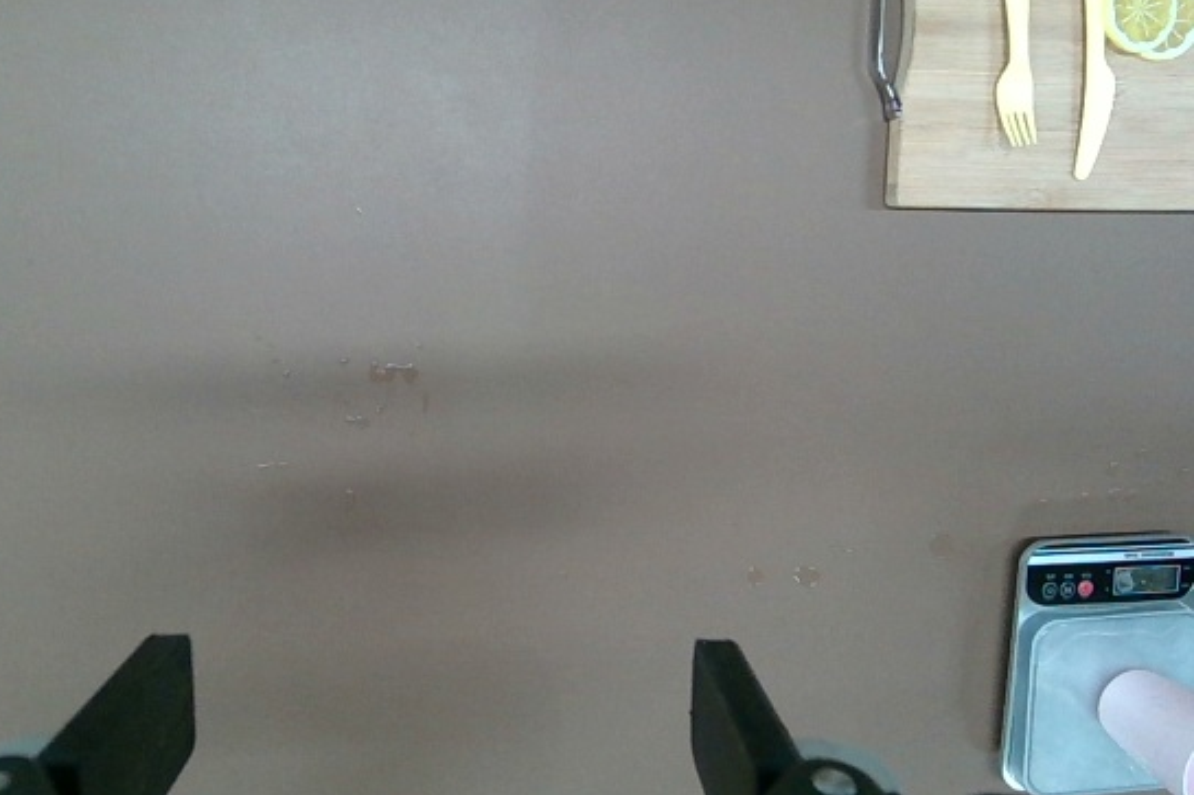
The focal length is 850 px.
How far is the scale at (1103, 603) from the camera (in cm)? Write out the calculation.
Physical size: about 19.7 cm
Edge pixels: (1097, 537), (1097, 793)
Size in pixels = 793 - 537 = 256 px
Depth = focal length * physical size / size in pixels = 850 * 19.7 / 256 = 65.4 cm
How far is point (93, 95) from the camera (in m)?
0.525
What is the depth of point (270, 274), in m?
0.553
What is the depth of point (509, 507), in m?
0.594
